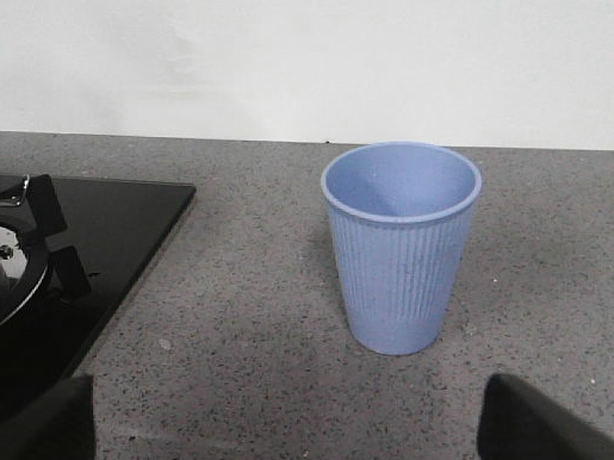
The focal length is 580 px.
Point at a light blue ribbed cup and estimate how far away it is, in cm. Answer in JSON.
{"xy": [401, 197], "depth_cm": 34.1}
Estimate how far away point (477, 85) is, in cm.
50.9
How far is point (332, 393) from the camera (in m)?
0.330
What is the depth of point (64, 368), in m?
0.353
